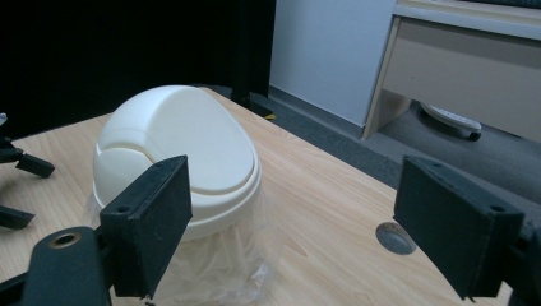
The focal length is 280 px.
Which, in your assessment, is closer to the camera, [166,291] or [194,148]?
[194,148]

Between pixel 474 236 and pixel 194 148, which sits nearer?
pixel 474 236

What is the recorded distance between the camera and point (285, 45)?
1.731 meters

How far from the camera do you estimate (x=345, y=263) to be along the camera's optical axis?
12.44 inches

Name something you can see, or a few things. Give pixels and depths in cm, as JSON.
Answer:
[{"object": "bin", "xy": [203, 152], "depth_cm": 19.9}]

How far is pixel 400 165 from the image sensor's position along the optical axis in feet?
4.708

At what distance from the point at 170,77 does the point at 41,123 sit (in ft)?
1.946

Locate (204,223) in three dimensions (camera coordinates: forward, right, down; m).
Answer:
(0.188, -0.044, 0.048)

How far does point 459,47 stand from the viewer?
1.111 meters

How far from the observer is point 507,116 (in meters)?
1.099

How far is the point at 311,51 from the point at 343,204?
139.4cm

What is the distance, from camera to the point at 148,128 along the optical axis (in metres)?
0.174

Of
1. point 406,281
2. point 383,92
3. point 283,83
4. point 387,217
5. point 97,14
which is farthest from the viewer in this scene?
point 283,83

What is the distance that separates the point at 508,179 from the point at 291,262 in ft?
5.098

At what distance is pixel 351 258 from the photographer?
0.321 meters

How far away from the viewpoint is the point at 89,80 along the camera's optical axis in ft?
3.889

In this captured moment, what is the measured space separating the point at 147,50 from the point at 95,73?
25.5cm

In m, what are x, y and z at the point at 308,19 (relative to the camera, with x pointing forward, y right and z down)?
(1.542, 0.213, -0.743)
